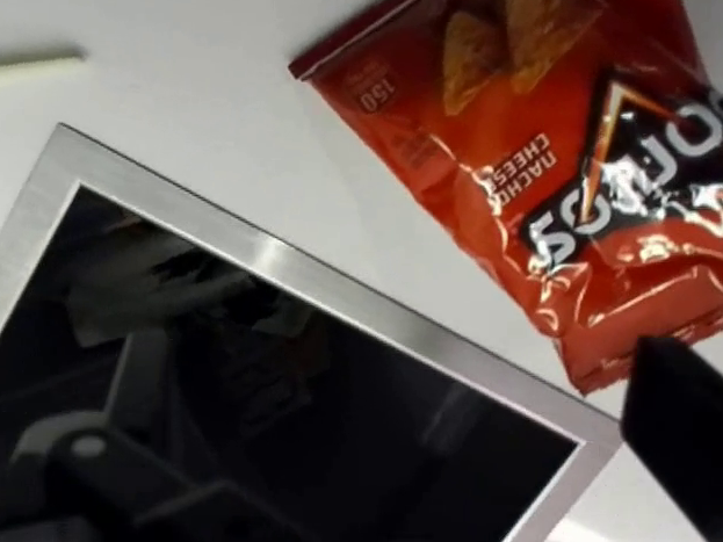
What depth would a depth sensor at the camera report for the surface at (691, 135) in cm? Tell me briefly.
27.7 centimeters from the camera.
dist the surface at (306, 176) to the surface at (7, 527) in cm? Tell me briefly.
Roughly 24.3 centimeters in a straight line.
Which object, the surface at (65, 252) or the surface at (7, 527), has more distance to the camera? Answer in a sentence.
I'd go with the surface at (65, 252).
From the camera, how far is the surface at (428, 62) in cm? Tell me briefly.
Estimated at 30.2 centimeters.
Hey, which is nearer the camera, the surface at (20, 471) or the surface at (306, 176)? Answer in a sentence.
The surface at (20, 471) is nearer the lens.
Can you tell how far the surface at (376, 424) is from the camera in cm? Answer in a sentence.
I'd estimate 39.2 centimeters.
